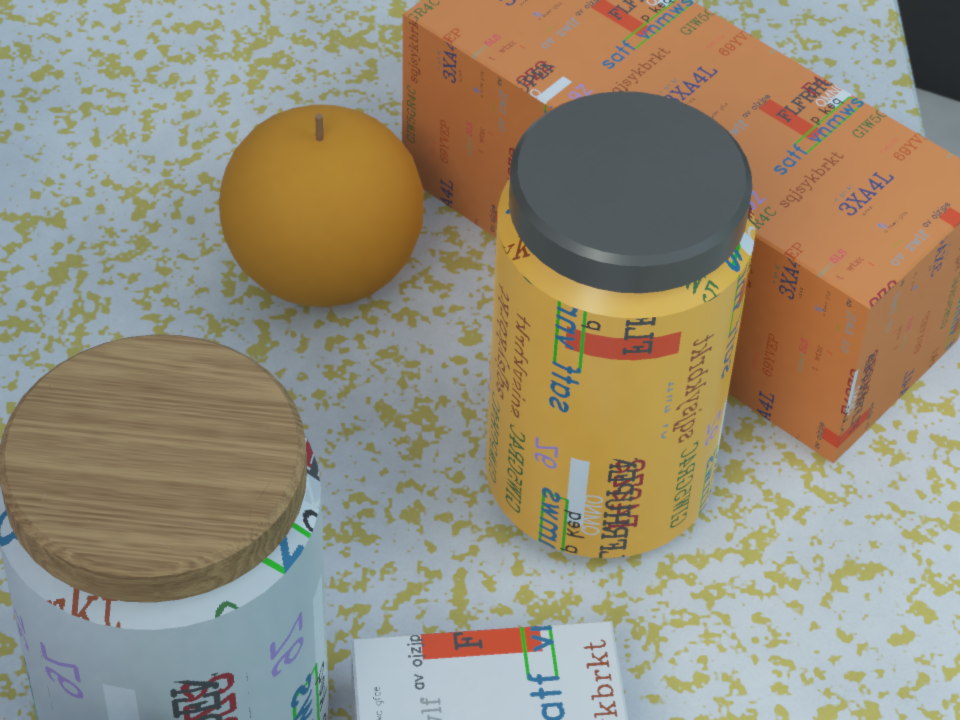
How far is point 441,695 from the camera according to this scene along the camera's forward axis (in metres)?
0.69

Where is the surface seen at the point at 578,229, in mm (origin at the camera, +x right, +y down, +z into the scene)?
(27, -35, 648)

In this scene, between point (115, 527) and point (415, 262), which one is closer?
point (115, 527)

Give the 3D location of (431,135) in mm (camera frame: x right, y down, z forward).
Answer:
(-17, -77, 824)

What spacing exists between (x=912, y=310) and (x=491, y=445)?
0.14m

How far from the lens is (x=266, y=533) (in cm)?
59.3

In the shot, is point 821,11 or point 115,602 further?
point 821,11

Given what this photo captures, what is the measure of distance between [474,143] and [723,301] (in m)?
0.17

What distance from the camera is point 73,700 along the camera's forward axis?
632mm

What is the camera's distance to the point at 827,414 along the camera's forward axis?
762mm

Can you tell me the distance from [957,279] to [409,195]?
0.588 feet

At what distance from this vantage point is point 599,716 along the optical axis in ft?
2.24

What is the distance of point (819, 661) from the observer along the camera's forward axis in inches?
28.65

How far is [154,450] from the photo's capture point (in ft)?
1.98

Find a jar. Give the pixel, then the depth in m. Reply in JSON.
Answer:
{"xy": [615, 320], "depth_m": 0.656}

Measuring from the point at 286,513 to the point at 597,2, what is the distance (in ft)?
0.88

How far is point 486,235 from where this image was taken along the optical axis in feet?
2.74
